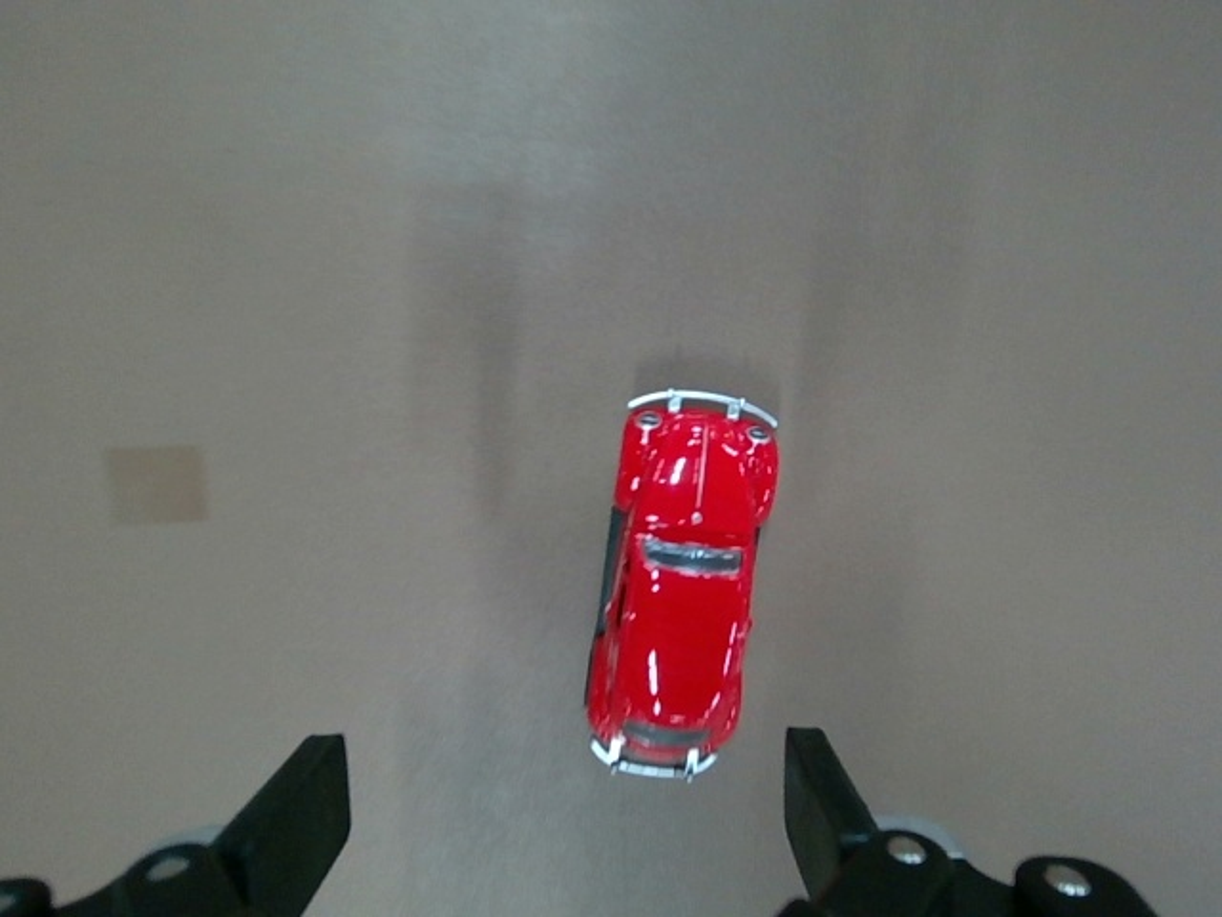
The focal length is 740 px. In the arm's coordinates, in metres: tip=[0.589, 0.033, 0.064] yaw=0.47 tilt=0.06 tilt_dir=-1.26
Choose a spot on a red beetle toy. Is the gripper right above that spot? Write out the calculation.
Red beetle toy: at (676, 593)
Where the gripper would land: (585, 639)
Gap right in the image ≈ 0.026 m
Gap up in the image ≈ 0.023 m
Image right, in the arm's axes = (cos(yaw), sin(yaw)) = (cos(0.47), sin(0.47)) = (0.892, 0.453)
Image up, in the arm's axes = (-sin(yaw), cos(yaw)) = (-0.453, 0.892)
Move = gap right × image right + gap up × image up = 0.026 × (0.892, 0.453) + 0.023 × (-0.453, 0.892) = (0.013, 0.032) m
Goal = tip + move = (0.589, 0.033) + (0.013, 0.032) = (0.602, 0.065) m
Length of the move = √(0.013² + 0.032²) = 0.035 m
Lined up (within 0.02 m)? 0.035 ≥ 0.02, so no
